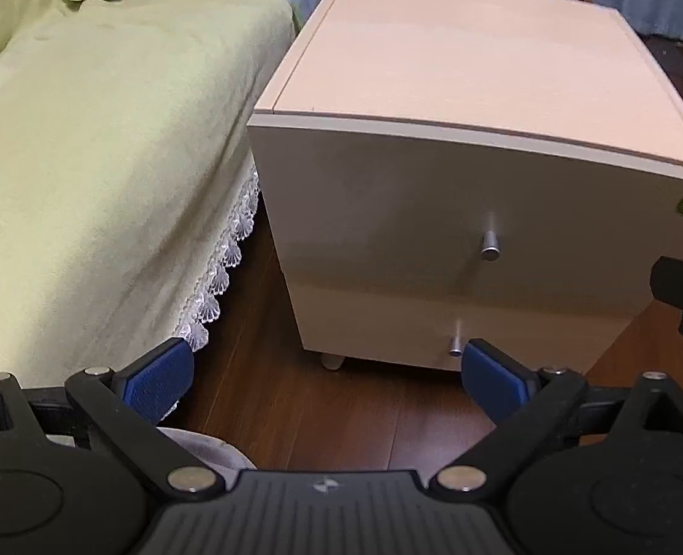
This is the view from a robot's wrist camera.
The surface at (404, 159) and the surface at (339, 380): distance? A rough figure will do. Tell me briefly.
I get 442mm.
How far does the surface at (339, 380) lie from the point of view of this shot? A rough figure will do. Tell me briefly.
689mm.
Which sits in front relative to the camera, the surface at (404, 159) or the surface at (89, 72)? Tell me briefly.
That would be the surface at (404, 159).
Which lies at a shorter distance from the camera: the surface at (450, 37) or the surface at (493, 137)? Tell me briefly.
Looks like the surface at (493, 137).
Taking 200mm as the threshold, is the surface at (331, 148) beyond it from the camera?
yep
